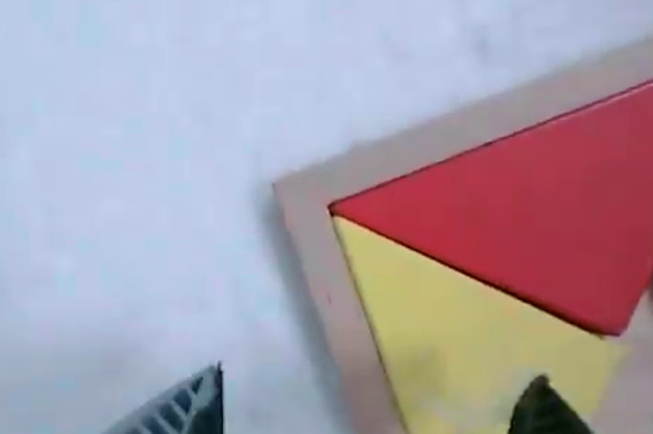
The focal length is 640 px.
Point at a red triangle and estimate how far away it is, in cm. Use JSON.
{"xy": [560, 213], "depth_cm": 13.7}
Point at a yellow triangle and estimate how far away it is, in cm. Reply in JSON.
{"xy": [462, 346], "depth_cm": 13.9}
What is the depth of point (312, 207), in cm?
14.5
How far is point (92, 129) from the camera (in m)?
0.160
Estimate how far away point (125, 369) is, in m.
0.158
